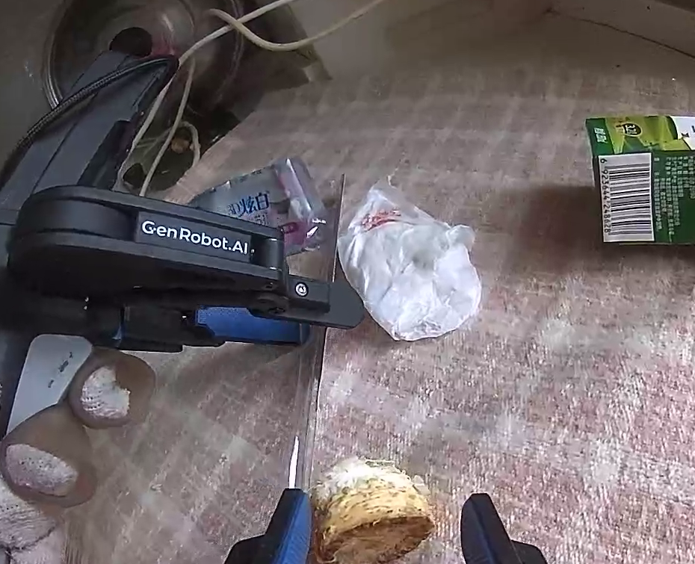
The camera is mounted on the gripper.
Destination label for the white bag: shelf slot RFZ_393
<question>Find the distance between the spot at pixel (x=143, y=27) and the camera. (Unit: cm) Format: JSON</question>
<answer>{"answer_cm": 50.7}</answer>
<question>how far away is the spot at pixel (x=143, y=27) from pixel (x=579, y=487)
(Unit: cm) Format: JSON</question>
<answer>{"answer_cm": 66.6}</answer>
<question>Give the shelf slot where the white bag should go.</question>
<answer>Shelf slot RFZ_393</answer>
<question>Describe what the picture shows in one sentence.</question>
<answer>A black gripper device labelled GenRobot.AI is over a checked cloth with a crumpled white bag, a green package, a silvery packet and a rough tan, round object near a pair of gripper tips.</answer>
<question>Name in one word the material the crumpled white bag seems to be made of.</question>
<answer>Plastic</answer>
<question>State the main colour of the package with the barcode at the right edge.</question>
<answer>The package is mainly green.</answer>
